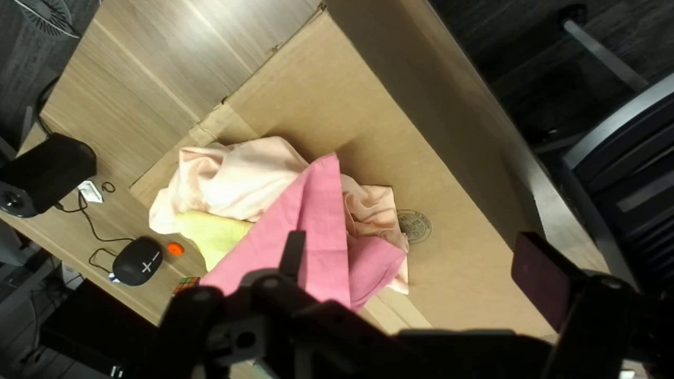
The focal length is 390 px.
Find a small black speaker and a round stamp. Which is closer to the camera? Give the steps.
Small black speaker: at (138, 261), depth ≈ 94.8 cm
Round stamp: at (415, 227), depth ≈ 42.7 cm
Comparison: 42.7 < 94.8
Answer: round stamp
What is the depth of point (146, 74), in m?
0.71
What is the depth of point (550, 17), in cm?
114.0
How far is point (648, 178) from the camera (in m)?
0.70
